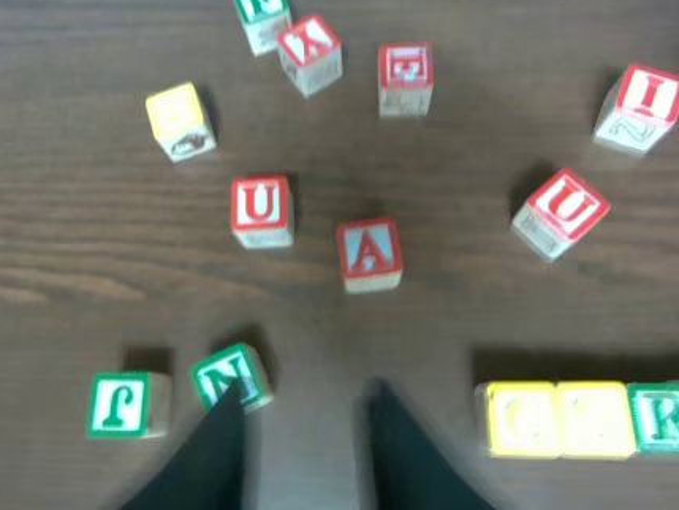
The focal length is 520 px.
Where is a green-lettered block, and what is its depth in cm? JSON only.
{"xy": [663, 401], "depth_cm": 22.2}
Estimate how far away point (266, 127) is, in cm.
32.8
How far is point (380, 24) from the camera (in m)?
0.34
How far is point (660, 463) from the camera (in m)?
0.24
